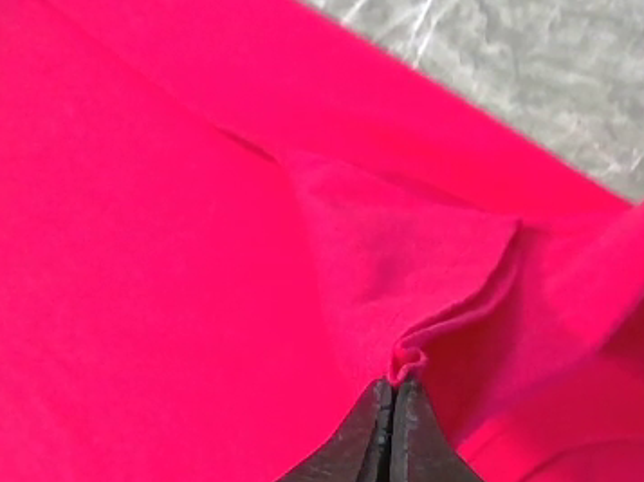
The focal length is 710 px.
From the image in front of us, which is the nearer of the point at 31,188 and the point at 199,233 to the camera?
the point at 199,233

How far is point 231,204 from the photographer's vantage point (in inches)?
14.83

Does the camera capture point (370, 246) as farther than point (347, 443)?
Yes

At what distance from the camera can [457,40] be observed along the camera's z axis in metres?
0.347

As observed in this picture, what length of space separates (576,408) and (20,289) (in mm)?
317

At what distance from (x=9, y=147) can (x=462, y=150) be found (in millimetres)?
289

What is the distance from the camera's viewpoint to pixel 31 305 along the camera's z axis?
422mm

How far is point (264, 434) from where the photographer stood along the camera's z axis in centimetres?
33.3

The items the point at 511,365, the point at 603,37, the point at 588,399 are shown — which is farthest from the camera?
the point at 603,37

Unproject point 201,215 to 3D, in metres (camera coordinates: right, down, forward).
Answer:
(-0.061, -0.012, 0.385)

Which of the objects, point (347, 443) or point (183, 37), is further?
point (183, 37)

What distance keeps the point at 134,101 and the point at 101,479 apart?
207 millimetres

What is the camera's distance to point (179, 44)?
418 mm

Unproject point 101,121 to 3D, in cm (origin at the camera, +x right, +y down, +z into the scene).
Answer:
(-12.4, -6.7, 43.5)

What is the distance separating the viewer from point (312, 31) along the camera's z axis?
38.1 cm

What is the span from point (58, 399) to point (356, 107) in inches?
8.71

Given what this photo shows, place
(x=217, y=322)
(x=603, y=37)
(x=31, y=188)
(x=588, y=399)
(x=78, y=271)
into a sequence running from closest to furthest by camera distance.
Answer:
(x=588, y=399), (x=603, y=37), (x=217, y=322), (x=78, y=271), (x=31, y=188)

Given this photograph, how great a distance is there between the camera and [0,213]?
0.453 meters

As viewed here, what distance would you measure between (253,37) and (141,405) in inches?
7.90

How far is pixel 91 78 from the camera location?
0.448 meters

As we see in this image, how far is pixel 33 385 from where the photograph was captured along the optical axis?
406 mm

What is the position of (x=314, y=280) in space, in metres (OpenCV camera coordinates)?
(-0.003, 0.019, 0.342)

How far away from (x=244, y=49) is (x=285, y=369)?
6.80 inches
